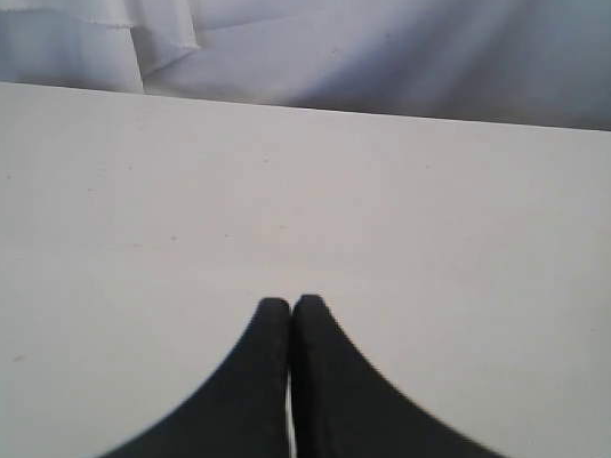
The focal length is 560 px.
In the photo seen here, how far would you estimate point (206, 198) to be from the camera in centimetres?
51.9

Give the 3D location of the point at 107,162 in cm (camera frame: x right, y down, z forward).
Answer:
(-20.2, -6.8, 56.9)

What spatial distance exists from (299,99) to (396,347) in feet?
1.89

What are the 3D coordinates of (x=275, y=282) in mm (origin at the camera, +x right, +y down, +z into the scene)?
(-22, 40, 422)

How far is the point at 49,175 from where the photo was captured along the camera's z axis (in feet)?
1.78

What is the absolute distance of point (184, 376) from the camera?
1.137ft

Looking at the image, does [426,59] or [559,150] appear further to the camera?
[426,59]

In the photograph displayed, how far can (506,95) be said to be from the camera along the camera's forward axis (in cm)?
84.6

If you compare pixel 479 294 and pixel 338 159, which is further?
pixel 338 159

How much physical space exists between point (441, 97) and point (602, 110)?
22.9cm

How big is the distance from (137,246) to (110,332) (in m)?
0.10

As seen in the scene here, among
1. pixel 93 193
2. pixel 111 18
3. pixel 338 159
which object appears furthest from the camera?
pixel 111 18

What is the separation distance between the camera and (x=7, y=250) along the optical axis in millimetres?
440

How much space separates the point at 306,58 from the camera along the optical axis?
0.84m

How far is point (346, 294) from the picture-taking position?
1.363 ft

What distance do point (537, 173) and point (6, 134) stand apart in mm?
571

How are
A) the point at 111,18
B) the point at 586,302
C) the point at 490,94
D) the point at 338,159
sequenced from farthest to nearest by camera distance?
the point at 490,94
the point at 111,18
the point at 338,159
the point at 586,302

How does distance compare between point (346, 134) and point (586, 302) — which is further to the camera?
point (346, 134)

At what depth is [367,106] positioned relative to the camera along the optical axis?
34.04 inches

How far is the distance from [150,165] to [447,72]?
480 mm

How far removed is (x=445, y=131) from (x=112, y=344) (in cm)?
45.7

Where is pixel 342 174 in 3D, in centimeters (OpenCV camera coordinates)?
(3.7, -5.5, 56.7)

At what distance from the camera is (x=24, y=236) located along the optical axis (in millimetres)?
457
